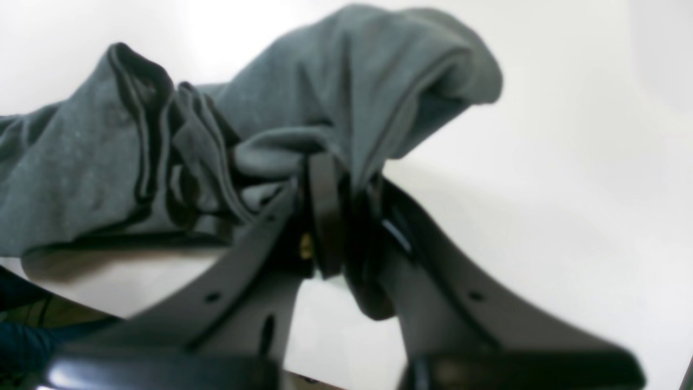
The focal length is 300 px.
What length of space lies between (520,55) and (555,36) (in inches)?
0.89

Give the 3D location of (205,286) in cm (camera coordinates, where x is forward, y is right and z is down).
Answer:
(6.1, -2.9, 1.9)

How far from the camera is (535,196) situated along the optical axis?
0.188m

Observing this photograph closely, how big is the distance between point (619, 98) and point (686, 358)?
161 mm

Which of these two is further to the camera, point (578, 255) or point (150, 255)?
point (150, 255)

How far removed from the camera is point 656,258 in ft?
0.573

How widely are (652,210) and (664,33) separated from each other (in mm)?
104

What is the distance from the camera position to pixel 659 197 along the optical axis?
6.83 inches

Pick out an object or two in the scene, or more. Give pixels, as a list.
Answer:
- t-shirt (303, 108)

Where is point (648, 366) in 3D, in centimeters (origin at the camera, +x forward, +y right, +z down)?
(17.7, 18.4, 10.5)

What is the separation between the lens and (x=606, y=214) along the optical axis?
0.590 ft

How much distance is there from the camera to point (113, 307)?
0.271 m

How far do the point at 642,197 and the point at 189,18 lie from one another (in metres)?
0.344

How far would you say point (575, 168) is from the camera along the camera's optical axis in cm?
18.3

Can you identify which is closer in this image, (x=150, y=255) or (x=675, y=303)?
(x=675, y=303)

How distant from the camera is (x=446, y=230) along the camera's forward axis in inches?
7.89

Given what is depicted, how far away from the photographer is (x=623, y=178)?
6.97 inches
